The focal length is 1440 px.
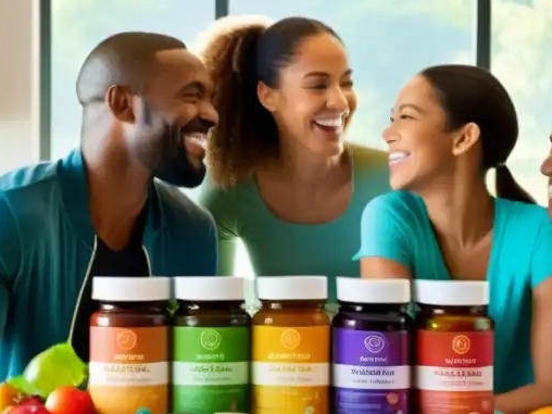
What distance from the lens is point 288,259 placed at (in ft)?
8.36

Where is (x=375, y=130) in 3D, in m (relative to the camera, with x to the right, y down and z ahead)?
(0.30, -0.23, 4.38)

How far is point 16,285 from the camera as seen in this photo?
211 centimetres

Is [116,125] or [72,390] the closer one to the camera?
[72,390]

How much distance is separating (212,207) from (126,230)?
0.39m

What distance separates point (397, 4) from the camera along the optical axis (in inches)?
172

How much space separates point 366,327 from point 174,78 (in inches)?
21.7

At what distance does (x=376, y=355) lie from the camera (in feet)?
5.51

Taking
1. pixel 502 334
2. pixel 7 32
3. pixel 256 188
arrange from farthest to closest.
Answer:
pixel 7 32 > pixel 256 188 > pixel 502 334

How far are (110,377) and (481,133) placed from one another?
68cm

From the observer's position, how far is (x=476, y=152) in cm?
206

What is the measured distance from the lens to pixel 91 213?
2141 mm

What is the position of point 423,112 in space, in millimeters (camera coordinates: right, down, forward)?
(210, -135, 2039)

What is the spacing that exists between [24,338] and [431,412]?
2.36 feet

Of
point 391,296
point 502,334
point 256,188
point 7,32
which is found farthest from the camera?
point 7,32

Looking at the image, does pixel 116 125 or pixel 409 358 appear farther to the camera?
pixel 116 125

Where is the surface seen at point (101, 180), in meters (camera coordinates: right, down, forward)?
(-0.26, -0.04, 2.13)

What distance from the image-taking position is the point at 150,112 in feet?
6.74

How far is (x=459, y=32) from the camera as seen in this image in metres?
4.39

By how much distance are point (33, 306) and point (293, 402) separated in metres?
0.59

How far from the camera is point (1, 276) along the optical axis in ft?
6.87

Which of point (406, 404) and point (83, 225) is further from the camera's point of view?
point (83, 225)

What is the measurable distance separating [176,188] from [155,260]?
19 cm
